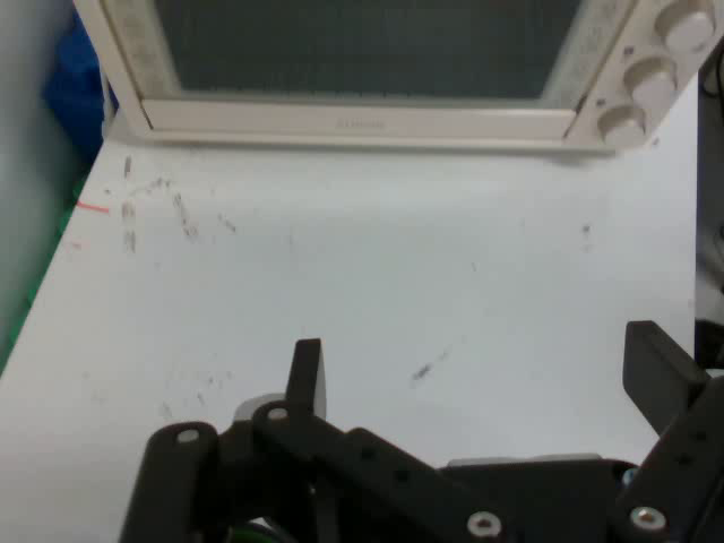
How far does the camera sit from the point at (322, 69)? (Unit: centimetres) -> 59.1 centimetres.
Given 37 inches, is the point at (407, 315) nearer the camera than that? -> yes
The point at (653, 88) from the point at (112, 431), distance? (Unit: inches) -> Estimated: 20.6 inches.
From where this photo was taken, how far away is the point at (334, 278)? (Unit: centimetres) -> Looks like 62.0 centimetres.
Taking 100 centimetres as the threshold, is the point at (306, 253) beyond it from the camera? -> no
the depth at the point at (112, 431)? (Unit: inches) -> Approximately 21.7 inches.
